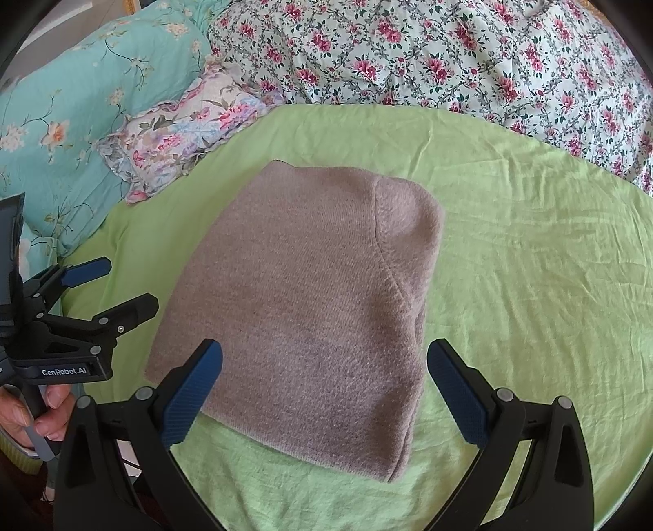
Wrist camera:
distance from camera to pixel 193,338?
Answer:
roughly 7.3in
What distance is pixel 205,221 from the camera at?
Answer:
roughly 14.1in
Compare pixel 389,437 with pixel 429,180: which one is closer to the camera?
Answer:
pixel 389,437
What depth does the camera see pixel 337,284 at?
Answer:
roughly 7.3in
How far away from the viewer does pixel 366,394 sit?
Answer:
roughly 5.8in
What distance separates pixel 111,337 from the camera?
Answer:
roughly 4.4in
